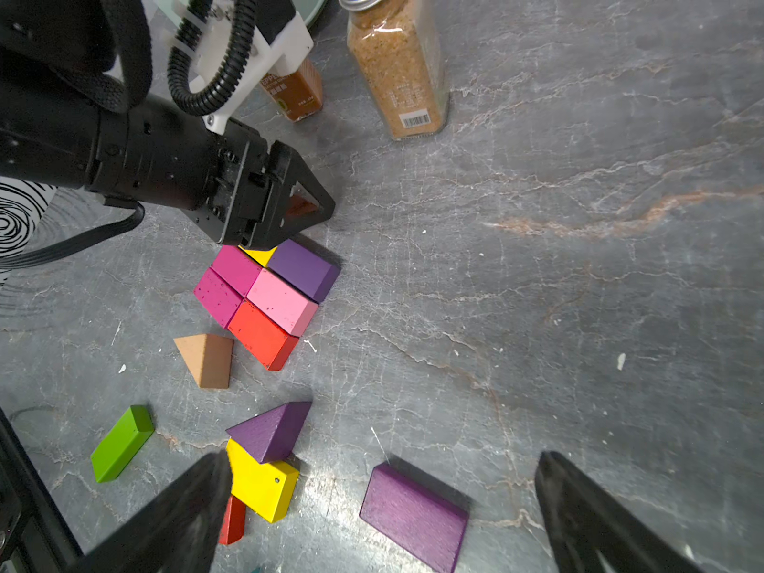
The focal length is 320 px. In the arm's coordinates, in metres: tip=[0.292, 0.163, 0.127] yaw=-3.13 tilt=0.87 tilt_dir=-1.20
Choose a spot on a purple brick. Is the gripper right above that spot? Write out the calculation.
Purple brick: pixel (409, 514)
Where the gripper would land: (457, 436)
Gap right in the picture ≈ -0.027 m
Gap up in the picture ≈ -0.039 m
Picture right, in the arm's axes = (cos(yaw), sin(yaw)) = (cos(-3.13), sin(-3.13)) = (-1.000, -0.012)
Picture up, in the arm's axes = (-sin(yaw), cos(yaw)) = (0.012, -1.000)
Move = gap right × picture right + gap up × picture up = -0.027 × (-1.000, -0.012) + (-0.039) × (0.012, -1.000) = (0.027, 0.039) m
Target = tip + move = (0.292, 0.163) + (0.027, 0.039) = (0.319, 0.202) m
Length of the move = √(0.027² + 0.039²) = 0.047 m
Lined up (within 0.02 m)? 0.047 ≥ 0.02, so no
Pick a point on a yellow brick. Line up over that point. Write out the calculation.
Yellow brick: pixel (263, 486)
Where the gripper would land: (457, 436)
Gap right in the picture ≈ -0.134 m
Gap up in the picture ≈ -0.034 m
Picture right, in the arm's axes = (cos(yaw), sin(yaw)) = (cos(-3.13), sin(-3.13)) = (-1.000, -0.012)
Picture up, in the arm's axes = (-sin(yaw), cos(yaw)) = (0.012, -1.000)
Move = gap right × picture right + gap up × picture up = -0.134 × (-1.000, -0.012) + (-0.034) × (0.012, -1.000) = (0.134, 0.036) m
Target = tip + move = (0.292, 0.163) + (0.134, 0.036) = (0.426, 0.199) m
Length of the move = √(0.134² + 0.036²) = 0.139 m
Lined up already (within 0.02 m)? 0.139 ≥ 0.02, so no
